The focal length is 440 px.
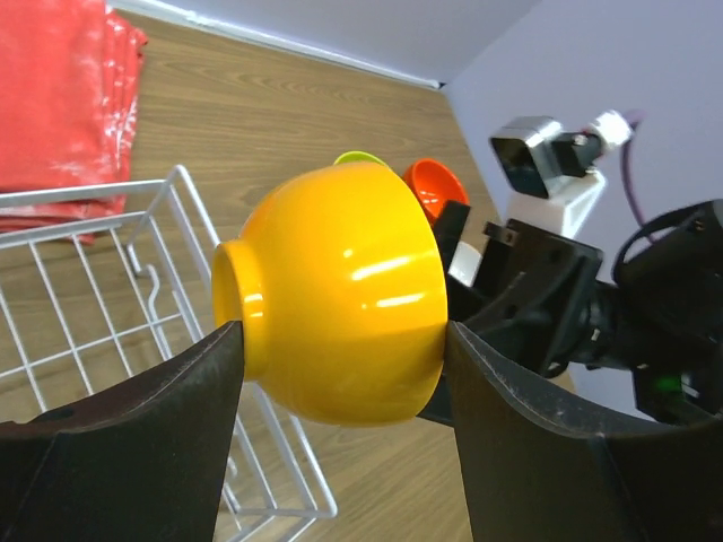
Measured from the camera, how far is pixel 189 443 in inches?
3.84

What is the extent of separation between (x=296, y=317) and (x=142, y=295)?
0.307 meters

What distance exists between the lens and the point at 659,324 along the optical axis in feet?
0.831

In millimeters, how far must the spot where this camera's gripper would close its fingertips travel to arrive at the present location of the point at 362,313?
21

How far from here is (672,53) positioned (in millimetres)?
678

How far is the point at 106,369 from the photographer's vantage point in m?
0.347

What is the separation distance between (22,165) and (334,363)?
0.324 meters

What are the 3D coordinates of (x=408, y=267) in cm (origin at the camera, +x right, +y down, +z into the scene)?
(1.3, -0.3, 13.5)

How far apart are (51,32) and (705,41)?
83.3 centimetres

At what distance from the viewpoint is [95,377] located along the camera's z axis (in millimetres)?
340

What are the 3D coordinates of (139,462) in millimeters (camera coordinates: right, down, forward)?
(-40, 33, 77)

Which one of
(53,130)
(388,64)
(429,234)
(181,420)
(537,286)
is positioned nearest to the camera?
(181,420)

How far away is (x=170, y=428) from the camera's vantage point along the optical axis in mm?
89

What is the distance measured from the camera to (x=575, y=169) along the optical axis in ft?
0.781

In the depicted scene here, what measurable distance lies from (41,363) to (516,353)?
30.5 cm

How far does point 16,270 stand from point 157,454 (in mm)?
338

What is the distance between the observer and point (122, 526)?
7.3 cm

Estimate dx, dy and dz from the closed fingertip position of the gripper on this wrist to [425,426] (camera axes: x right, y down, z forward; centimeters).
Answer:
(8.0, 16.4, 38.8)

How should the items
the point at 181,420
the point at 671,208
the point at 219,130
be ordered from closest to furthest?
the point at 181,420 → the point at 219,130 → the point at 671,208

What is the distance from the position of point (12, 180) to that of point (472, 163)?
750mm

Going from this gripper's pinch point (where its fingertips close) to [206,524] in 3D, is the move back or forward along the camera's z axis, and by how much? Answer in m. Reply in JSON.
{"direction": "back", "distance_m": 0.041}

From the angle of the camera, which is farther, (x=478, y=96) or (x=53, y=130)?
(x=478, y=96)

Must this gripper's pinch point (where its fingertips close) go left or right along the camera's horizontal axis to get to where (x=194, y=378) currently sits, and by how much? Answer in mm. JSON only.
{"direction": "left", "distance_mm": 33}

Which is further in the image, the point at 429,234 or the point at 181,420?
the point at 429,234

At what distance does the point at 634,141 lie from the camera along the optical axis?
73.1 centimetres

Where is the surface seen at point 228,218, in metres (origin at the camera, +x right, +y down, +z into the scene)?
(-0.144, -0.062, 0.470)
